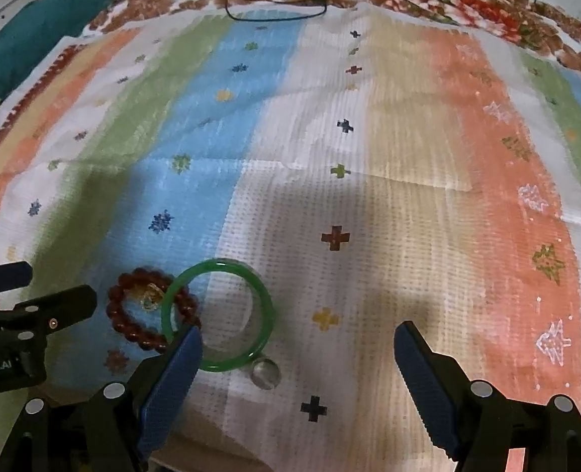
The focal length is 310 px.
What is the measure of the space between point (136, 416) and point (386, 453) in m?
0.15

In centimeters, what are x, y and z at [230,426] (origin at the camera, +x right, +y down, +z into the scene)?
(-3.8, 11.5, 16.1)

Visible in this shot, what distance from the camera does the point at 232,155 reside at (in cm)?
26.3

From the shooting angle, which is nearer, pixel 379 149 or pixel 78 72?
pixel 379 149

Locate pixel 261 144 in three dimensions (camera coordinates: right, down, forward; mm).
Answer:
(-26, -81, 266)

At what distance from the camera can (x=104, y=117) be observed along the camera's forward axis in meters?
0.33

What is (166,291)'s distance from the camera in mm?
204

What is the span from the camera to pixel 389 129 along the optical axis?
0.877ft

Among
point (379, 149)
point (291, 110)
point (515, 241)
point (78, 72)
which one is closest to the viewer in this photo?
point (515, 241)

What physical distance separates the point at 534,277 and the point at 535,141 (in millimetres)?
190

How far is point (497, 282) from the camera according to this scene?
19.0cm

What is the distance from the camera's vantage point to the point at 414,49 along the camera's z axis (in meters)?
0.36

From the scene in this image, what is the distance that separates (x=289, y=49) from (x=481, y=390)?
421 millimetres

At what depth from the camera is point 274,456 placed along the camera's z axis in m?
0.15

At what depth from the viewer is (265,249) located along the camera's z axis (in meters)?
0.22

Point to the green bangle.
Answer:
(219, 315)

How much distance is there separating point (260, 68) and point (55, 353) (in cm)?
36.9

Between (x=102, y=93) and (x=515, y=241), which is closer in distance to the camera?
(x=515, y=241)
